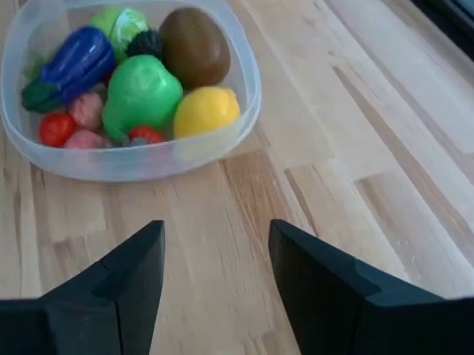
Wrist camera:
<question>Someone sees this photo directly on a screen. Which half, left or right, should they look at to find the eggplant?
[A] right
[B] left</question>
<answer>B</answer>
<question>For the slowest grab of the eggplant, should the gripper parked at the left or right edge of the picture be used?
[A] left
[B] right</question>
<answer>B</answer>
<question>Would a line sliding down from the top of the photo reach the kiwi before the lemon?
[A] yes
[B] no</question>
<answer>A</answer>
<question>In top-left-origin pixel coordinates, is the y of the kiwi minus the y of the lemon negative or positive?
[A] positive
[B] negative</question>
<answer>B</answer>
